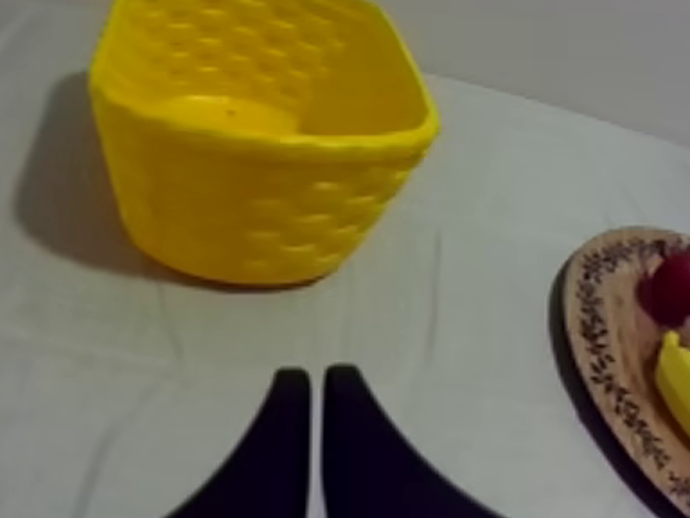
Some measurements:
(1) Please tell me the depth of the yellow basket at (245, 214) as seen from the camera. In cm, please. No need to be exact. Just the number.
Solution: 35
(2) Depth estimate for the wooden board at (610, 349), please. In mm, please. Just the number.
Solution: 439
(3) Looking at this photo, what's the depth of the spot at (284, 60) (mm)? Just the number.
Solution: 527
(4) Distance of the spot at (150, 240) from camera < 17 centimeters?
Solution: Nope
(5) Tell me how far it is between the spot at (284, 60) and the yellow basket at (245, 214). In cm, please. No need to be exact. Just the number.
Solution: 22
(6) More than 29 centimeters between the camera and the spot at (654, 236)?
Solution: Yep
